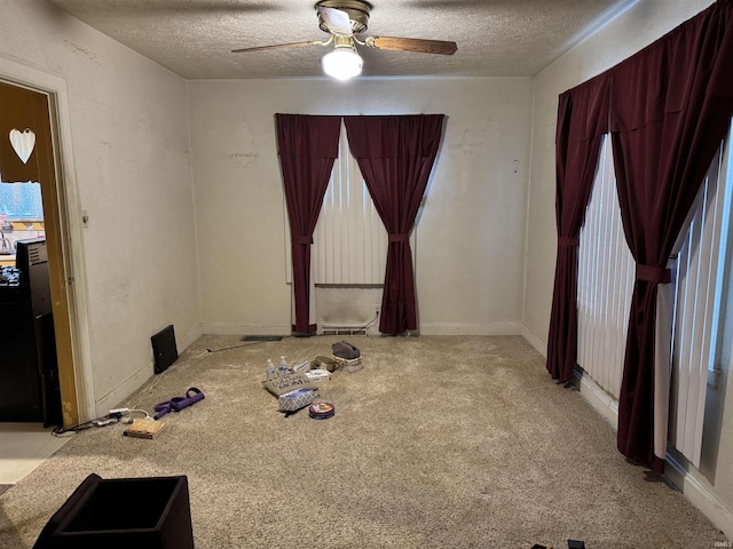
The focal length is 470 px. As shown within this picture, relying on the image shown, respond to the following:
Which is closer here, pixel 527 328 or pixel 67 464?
pixel 67 464

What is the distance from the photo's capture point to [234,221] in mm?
4695

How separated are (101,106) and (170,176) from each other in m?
1.07

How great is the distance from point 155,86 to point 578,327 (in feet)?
12.4

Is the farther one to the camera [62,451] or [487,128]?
[487,128]

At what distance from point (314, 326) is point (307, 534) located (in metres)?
2.83

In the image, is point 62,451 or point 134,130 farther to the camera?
point 134,130

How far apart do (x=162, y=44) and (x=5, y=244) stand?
257cm

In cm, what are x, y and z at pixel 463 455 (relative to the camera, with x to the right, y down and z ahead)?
(53, 99, 258)

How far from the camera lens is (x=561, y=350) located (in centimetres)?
345

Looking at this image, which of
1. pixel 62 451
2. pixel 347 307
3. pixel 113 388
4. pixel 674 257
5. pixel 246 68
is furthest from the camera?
pixel 347 307

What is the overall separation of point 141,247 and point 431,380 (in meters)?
2.44

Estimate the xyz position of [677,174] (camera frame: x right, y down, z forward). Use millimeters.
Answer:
(1361, -439, 2072)

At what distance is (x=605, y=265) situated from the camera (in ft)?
9.67

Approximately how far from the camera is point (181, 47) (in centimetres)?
340

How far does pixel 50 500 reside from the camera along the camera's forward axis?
7.33 feet

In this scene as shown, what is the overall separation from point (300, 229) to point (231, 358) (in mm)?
1364

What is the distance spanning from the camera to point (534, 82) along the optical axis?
4391 mm

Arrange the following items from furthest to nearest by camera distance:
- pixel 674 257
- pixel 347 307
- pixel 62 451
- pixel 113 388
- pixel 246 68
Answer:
pixel 347 307 > pixel 246 68 > pixel 113 388 > pixel 62 451 > pixel 674 257

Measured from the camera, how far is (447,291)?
475 cm

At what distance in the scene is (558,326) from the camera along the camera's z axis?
3494mm

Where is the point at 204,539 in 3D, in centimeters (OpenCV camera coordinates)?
(-67, 110, 196)

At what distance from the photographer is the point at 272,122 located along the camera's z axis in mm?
4527
